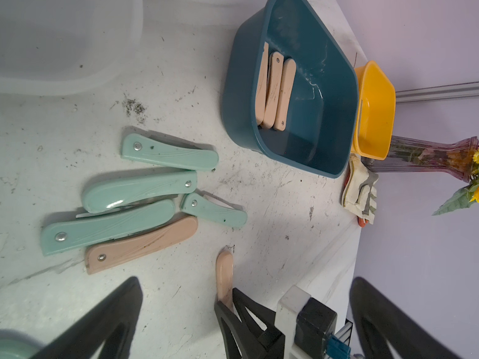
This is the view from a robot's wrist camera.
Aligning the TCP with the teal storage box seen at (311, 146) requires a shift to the right.
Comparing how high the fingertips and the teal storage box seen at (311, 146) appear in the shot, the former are lower.
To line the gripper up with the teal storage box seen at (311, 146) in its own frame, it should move 0.117 m to the right and 0.046 m down.
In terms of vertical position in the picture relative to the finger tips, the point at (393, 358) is further down.
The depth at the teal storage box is 0.383 m.
